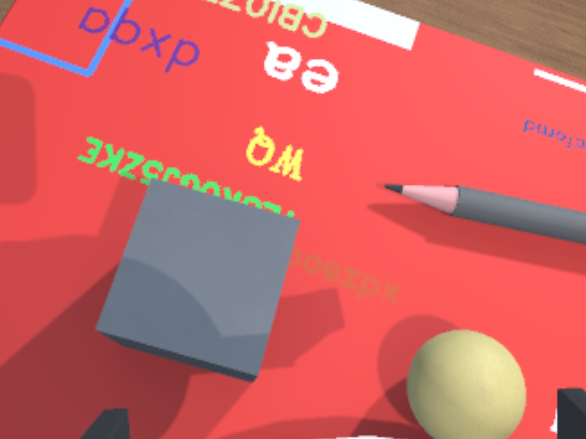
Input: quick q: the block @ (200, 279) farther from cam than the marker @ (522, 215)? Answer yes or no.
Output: no
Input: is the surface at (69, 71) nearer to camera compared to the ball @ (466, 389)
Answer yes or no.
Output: no
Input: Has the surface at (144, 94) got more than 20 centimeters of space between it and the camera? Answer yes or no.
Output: yes
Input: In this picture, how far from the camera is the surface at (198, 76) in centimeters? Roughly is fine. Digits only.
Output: 29
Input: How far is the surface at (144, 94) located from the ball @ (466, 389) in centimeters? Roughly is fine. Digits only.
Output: 18
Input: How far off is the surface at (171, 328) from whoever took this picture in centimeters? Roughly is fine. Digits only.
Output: 20
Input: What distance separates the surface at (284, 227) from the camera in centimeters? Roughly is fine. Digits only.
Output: 22
